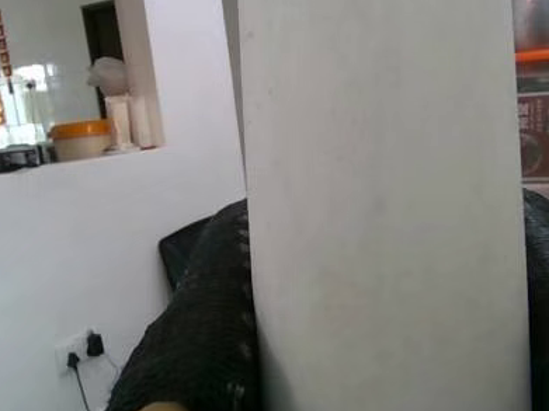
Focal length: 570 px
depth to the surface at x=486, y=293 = 5.9 cm
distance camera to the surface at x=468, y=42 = 5.8 cm
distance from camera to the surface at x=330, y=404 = 6.0 cm
